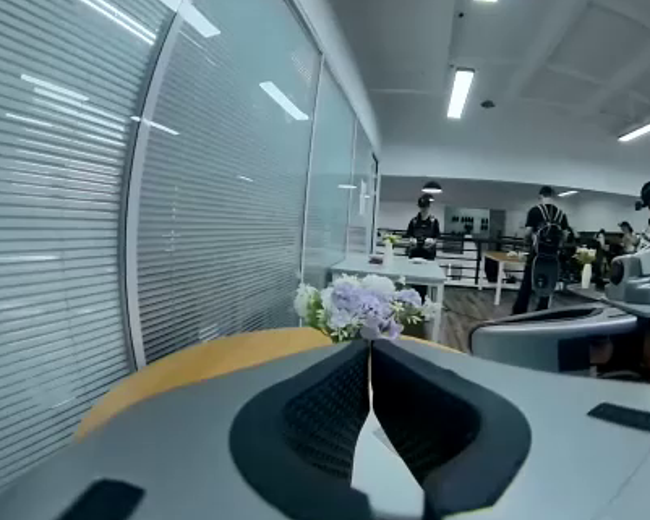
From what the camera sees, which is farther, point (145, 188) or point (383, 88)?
point (383, 88)

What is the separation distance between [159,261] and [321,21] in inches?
64.59

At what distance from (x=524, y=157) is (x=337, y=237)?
3469 mm

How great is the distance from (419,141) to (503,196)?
80.81 inches

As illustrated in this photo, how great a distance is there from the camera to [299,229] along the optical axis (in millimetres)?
1442

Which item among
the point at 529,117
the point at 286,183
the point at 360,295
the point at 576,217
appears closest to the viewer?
the point at 360,295

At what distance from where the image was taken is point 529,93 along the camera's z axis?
7.673 ft

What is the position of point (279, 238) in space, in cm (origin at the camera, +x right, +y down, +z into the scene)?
(-23.4, -10.6, 126.2)

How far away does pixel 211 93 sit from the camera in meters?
0.674

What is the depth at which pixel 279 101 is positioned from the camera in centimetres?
102.0

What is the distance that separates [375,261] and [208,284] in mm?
1627

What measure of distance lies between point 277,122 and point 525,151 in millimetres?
4047

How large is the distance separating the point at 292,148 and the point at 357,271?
1082mm

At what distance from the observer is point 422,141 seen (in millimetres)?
3403

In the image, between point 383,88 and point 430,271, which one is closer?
point 430,271

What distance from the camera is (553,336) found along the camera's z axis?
0.334 ft

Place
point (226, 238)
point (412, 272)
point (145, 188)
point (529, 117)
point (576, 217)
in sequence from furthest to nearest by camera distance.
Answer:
point (576, 217) > point (529, 117) > point (412, 272) > point (226, 238) > point (145, 188)

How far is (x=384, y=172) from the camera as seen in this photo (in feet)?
12.293

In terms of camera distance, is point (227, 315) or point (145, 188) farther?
point (227, 315)

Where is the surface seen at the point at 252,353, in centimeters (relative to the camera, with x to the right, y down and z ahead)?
(-22.0, 28.2, 72.6)

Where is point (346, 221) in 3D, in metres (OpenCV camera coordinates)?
(0.195, -0.366, 2.278)

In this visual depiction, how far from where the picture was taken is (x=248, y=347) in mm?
761

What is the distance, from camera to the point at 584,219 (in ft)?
10.446
